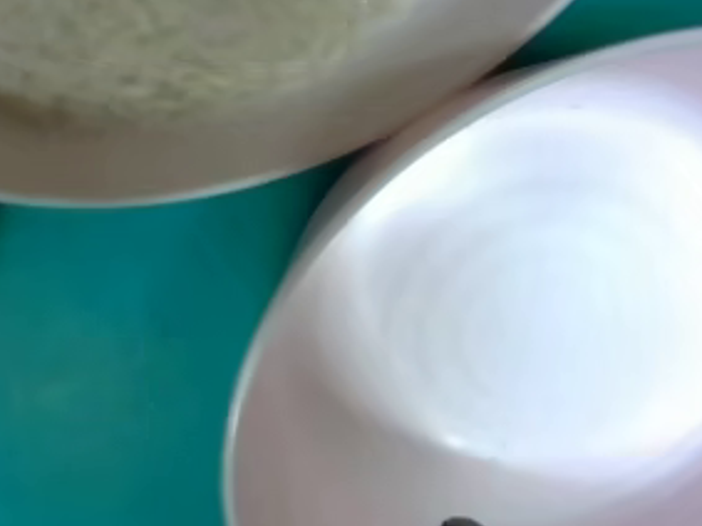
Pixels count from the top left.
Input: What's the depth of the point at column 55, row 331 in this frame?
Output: Looks like 15.0 centimeters.
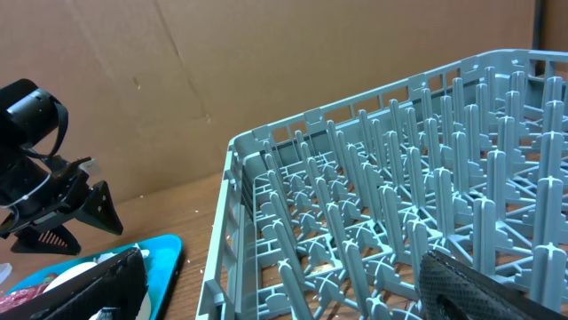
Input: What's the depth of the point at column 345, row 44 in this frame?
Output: Looks like 54.1 centimeters.
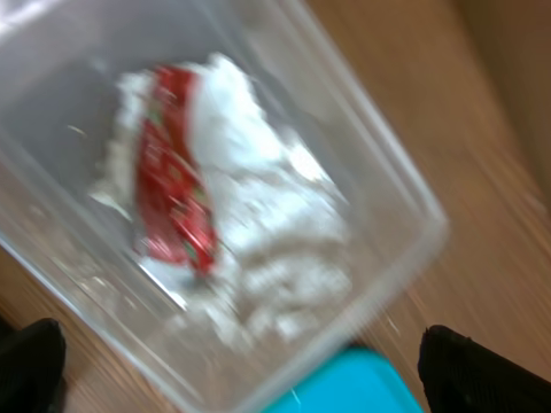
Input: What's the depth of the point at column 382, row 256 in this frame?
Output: Looks like 34.0 centimeters.
